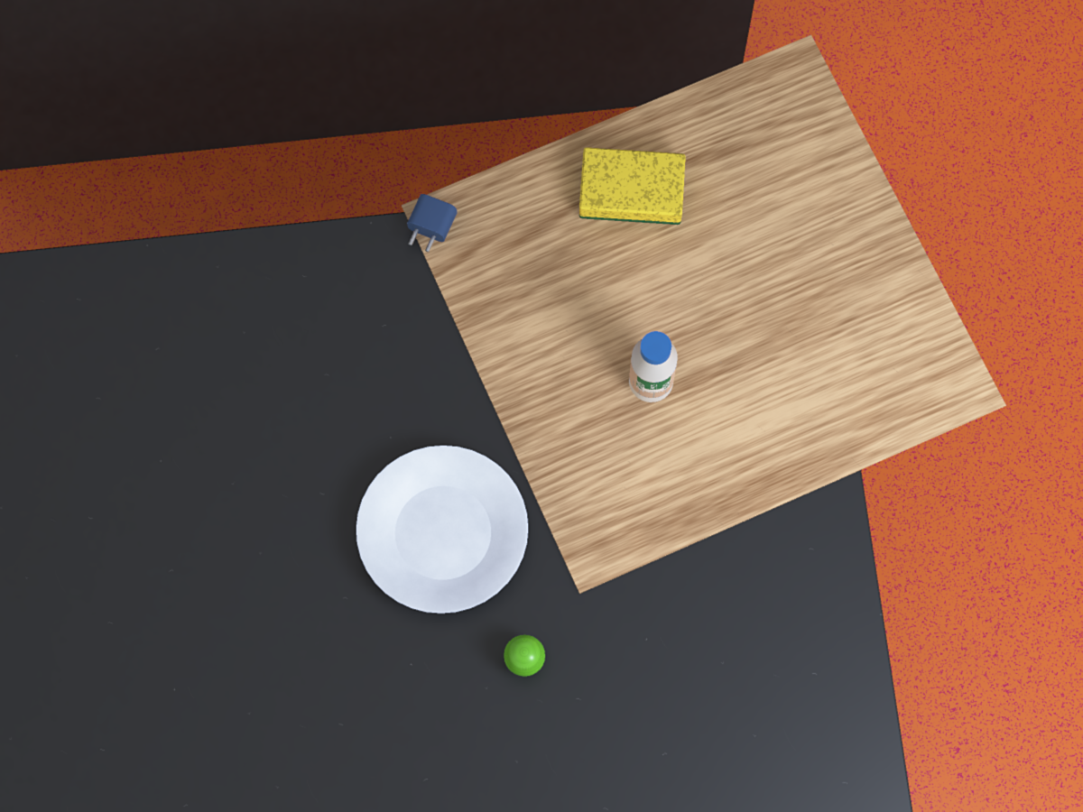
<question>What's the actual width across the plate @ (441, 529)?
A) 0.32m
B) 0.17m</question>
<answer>B) 0.17m</answer>
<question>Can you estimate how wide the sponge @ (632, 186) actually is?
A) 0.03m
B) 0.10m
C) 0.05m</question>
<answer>B) 0.10m</answer>
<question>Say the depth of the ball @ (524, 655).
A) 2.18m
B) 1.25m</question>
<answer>A) 2.18m</answer>
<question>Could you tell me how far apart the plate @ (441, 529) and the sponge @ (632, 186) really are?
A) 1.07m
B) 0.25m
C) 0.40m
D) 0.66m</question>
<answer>C) 0.40m</answer>
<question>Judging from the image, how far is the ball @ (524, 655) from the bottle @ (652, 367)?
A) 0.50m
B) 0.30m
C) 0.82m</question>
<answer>B) 0.30m</answer>
